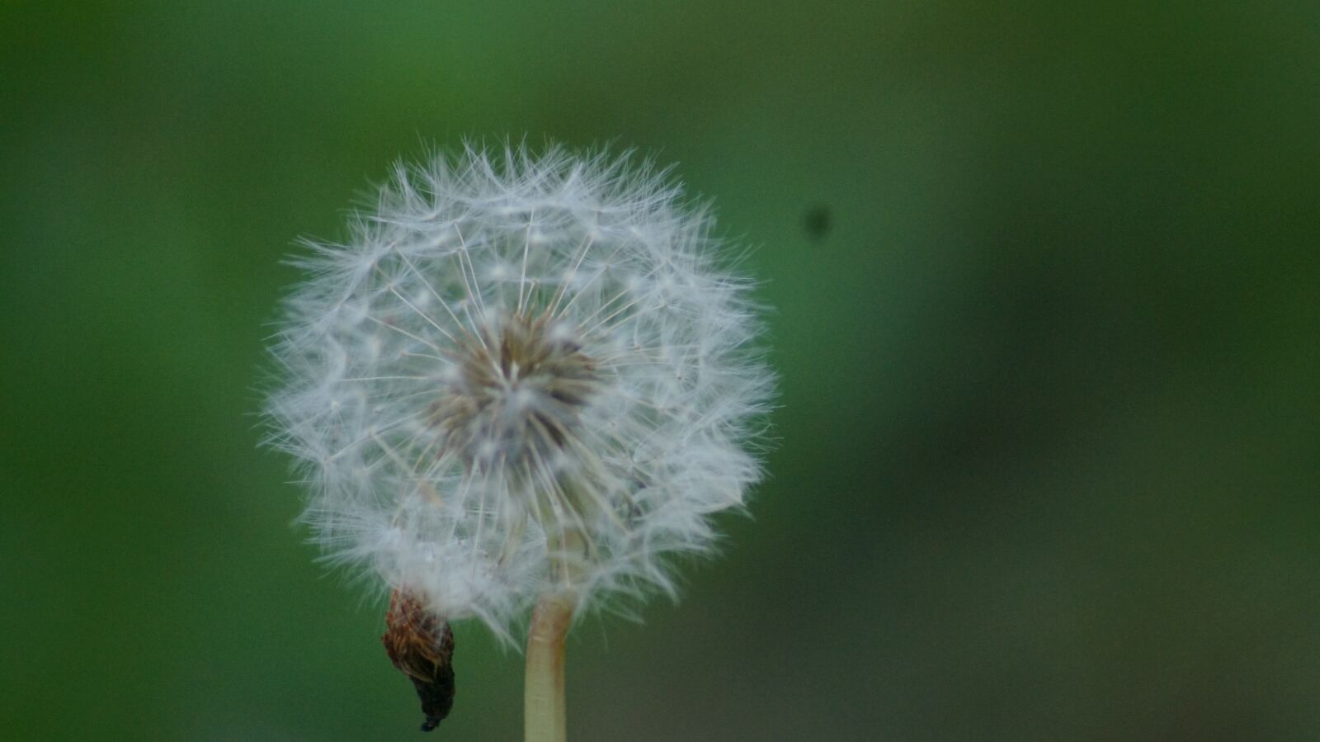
**Question:** does the camera sit more than 4 in from the white dandelion puff near (521, 380)
Return a boolean.
**Answer:** true

**Question:** How far away does the point at (344, 423) sit from the point where this was shot in inches?
**Answer:** The point at (344, 423) sits about 6.0 in away.

**Question:** What is the distance between the point at (650, 526) and the point at (344, 423), measured point to point in inches?
**Answer:** Somewhere around 1.1 in.

